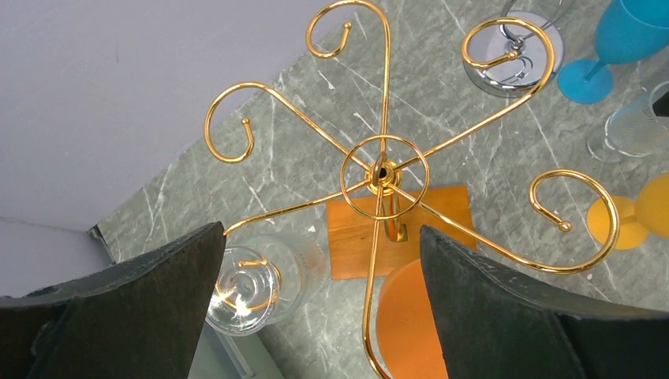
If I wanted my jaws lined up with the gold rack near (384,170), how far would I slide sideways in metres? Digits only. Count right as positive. 0.037
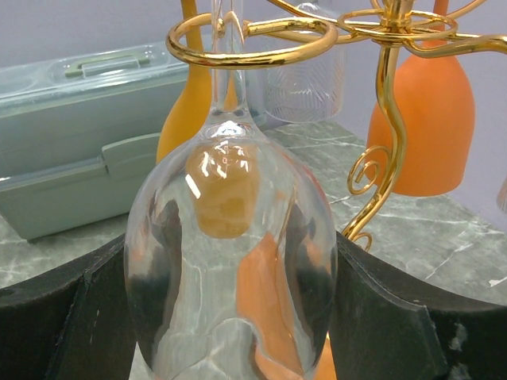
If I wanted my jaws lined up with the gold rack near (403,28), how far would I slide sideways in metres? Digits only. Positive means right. 0.081
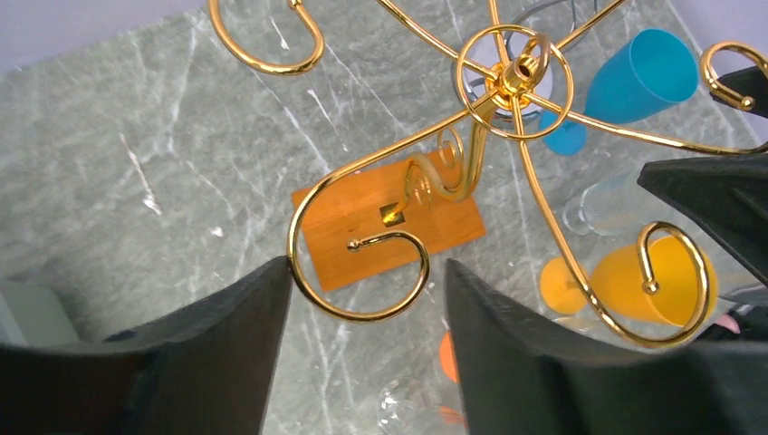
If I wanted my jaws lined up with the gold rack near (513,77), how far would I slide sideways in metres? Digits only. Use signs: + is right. 0.062
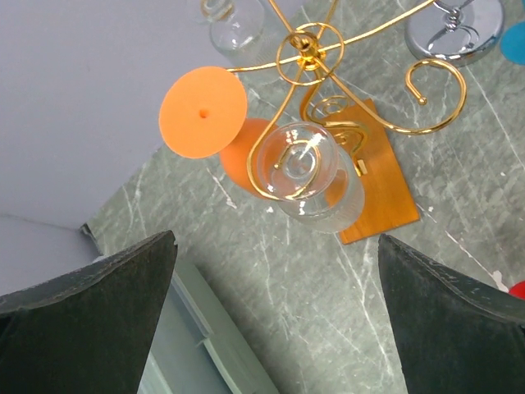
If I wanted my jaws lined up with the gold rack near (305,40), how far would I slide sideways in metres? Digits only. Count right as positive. 0.017
